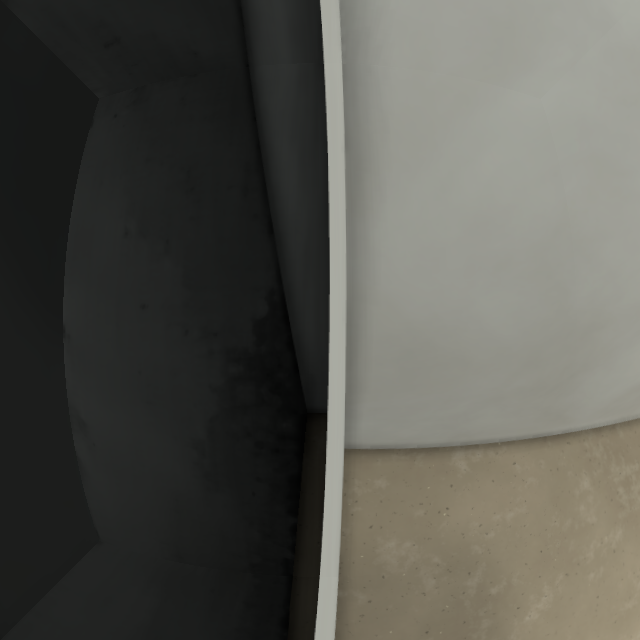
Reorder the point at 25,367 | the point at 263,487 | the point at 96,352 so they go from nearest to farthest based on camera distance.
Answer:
the point at 25,367
the point at 96,352
the point at 263,487

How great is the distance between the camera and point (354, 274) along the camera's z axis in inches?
14.19

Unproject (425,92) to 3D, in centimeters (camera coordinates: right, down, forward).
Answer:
(8.5, -18.3, 20.9)

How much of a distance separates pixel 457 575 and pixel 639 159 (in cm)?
81.5

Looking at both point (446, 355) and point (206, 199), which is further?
point (446, 355)

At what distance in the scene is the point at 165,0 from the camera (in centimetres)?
11.0

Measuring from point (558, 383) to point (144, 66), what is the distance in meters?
0.735

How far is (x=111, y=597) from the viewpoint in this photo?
0.089m

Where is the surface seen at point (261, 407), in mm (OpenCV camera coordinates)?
(-71, 106, 382)

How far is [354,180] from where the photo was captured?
0.277 metres

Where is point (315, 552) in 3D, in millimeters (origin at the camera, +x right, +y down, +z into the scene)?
(-10, 518, 602)

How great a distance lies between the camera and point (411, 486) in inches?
27.27

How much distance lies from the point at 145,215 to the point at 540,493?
95.3cm

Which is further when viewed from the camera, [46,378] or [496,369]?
[496,369]

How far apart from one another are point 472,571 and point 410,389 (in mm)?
488

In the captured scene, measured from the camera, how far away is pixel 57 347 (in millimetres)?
91

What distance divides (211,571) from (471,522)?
667 millimetres

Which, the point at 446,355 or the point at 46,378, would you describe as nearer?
the point at 46,378

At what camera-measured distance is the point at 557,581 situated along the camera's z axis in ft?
1.496

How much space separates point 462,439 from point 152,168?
81.2 cm

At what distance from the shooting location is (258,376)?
0.371 meters

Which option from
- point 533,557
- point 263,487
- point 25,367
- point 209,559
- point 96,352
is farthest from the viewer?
point 533,557

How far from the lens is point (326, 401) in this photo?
795mm
